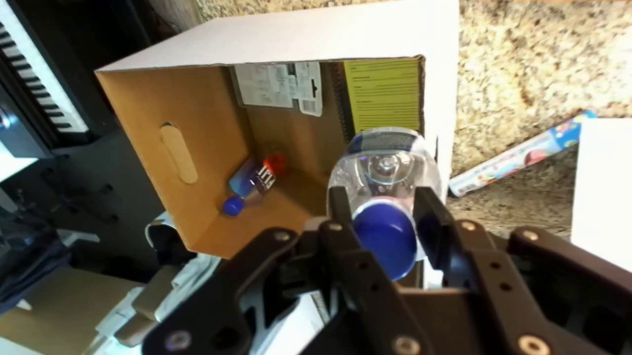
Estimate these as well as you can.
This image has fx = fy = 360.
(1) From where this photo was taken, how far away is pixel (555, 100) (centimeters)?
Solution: Estimated at 50.8 centimeters.
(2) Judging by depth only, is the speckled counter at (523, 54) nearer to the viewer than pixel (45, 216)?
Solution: Yes
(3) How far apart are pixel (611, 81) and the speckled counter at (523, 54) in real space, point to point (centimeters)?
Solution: Approximately 11.3 centimeters.
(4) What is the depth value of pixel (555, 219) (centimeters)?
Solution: Somewhere near 53.4 centimeters.
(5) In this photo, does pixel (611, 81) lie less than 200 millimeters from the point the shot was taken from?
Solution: No
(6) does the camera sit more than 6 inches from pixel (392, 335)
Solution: No
